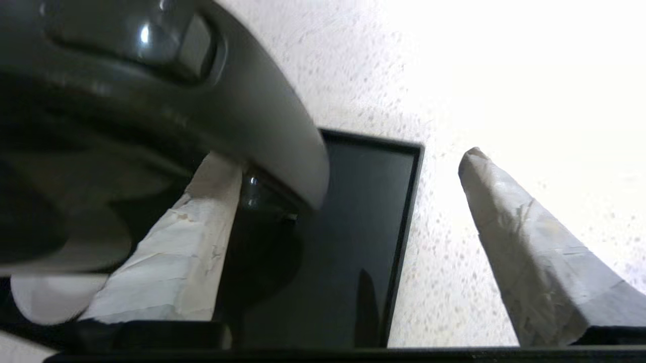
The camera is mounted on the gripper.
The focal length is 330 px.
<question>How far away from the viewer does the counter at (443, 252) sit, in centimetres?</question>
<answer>That's 25.0 cm.</answer>
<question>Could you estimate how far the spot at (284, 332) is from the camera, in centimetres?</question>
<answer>Roughly 25.1 cm from the viewpoint.</answer>
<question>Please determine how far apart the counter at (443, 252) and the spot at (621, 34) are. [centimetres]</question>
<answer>Best guess: 24.3 cm.</answer>
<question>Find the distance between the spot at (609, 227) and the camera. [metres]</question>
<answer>I'd estimate 0.233 m.</answer>
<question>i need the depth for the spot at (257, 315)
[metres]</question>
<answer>Its depth is about 0.256 m.</answer>
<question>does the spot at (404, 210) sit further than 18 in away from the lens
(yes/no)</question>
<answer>no</answer>
